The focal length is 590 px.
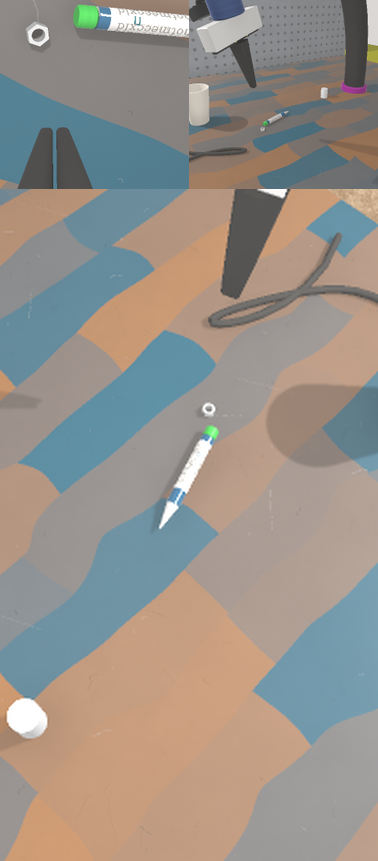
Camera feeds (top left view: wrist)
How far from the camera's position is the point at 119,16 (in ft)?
0.91

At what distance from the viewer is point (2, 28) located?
273 mm

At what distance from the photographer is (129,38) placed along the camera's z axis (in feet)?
0.97

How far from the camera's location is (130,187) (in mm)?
331

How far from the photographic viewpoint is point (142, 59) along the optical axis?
30.2 centimetres
